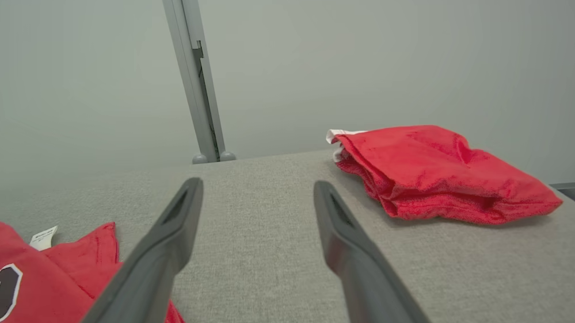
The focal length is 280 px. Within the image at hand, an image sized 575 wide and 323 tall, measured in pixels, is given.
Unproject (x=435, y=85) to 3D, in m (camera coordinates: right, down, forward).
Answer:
(0.321, -0.165, 0.645)

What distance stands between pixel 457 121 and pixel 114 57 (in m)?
0.776

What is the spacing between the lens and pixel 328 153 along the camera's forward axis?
1.314 ft

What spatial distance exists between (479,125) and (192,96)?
0.670 metres

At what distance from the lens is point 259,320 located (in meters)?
0.176

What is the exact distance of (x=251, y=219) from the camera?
266 mm

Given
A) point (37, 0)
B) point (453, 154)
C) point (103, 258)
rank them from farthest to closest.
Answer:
point (37, 0) > point (453, 154) > point (103, 258)

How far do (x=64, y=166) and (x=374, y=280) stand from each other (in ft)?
2.741

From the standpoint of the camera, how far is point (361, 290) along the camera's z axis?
70 millimetres

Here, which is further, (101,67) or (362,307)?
(101,67)

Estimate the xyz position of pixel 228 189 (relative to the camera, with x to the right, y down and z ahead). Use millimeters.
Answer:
(-68, 32, 320)

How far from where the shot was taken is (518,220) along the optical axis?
0.844 ft

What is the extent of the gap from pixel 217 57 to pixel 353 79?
29.5 cm

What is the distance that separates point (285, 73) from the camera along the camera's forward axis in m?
0.610

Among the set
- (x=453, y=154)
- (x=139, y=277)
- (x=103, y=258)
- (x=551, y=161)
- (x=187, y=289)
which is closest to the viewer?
(x=139, y=277)

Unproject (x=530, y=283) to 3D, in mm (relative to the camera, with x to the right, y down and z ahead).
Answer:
(168, 85, 199)

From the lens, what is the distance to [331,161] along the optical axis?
37.6 cm

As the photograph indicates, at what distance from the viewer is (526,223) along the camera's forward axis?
25.3 cm

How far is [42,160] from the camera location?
0.646 metres

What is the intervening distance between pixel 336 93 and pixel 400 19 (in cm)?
18.4

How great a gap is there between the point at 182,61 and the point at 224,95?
0.113m

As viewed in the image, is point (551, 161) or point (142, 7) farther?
point (551, 161)

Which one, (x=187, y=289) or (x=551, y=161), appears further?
(x=551, y=161)
